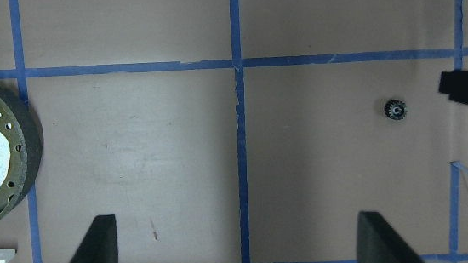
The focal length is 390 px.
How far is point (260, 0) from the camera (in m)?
0.427
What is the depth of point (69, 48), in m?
0.434
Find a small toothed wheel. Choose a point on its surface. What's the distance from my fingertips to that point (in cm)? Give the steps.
Where the fingertips would meet: at (234, 221), depth: about 16.0 cm
Small toothed wheel: at (395, 108), depth: about 43.3 cm
Forward = object depth - fingertip depth = 43.3 - 16.0 = 27.3 cm
Right of the fingertips: about 19.7 cm
Down from the fingertips: about -2.6 cm
Straight-line distance = sqrt(forward^2 + right^2 + down^2) = sqrt(27.3^2 + 19.7^2 + (-2.6)^2) = 33.8 cm
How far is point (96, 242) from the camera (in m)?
0.123
